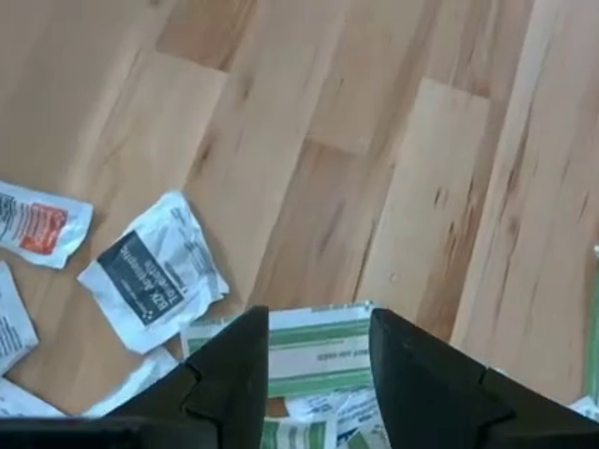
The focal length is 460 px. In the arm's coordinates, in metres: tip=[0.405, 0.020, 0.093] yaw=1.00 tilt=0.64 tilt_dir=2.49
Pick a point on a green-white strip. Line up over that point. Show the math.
Green-white strip: at (315, 353)
Going straight down, the gripper lands at: (296, 361)
Error right in the image ≈ 0.009 m
Error up in the image ≈ 0.003 m
Image right, in the arm's axes = (cos(yaw), sin(yaw)) = (cos(1.00), sin(1.00)) = (0.540, 0.841)
Image up, in the arm's axes = (-sin(yaw), cos(yaw)) = (-0.841, 0.540)
Move = error right * image right + error up * image up = 0.009 * (0.540, 0.841) + 0.003 * (-0.841, 0.540) = (0.002, 0.009) m
Goal = tip + move = (0.405, 0.020) + (0.002, 0.009) = (0.407, 0.029) m
Distance to move = sqrt(0.002^2 + 0.009^2) = 0.009 m
Already lined up (within 0.02 m)? 0.009 < 0.02, so yes
